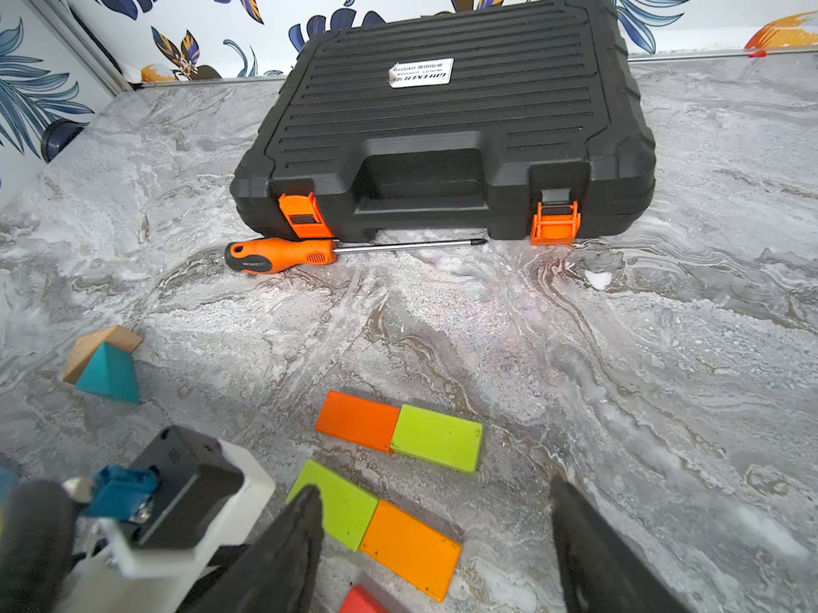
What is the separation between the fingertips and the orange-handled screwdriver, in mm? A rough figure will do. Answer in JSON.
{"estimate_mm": 309}

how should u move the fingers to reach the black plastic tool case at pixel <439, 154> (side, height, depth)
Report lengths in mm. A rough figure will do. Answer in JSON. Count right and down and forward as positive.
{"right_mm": -3, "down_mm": -61, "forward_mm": 267}

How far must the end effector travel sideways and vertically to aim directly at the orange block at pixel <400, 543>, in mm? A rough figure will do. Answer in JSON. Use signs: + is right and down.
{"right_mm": -25, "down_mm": 131}

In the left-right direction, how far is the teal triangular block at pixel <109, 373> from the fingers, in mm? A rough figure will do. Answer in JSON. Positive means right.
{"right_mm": -289}

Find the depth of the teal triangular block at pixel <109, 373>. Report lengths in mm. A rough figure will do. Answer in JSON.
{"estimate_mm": 303}

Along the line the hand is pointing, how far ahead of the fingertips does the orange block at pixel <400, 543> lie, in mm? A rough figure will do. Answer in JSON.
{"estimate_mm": 69}

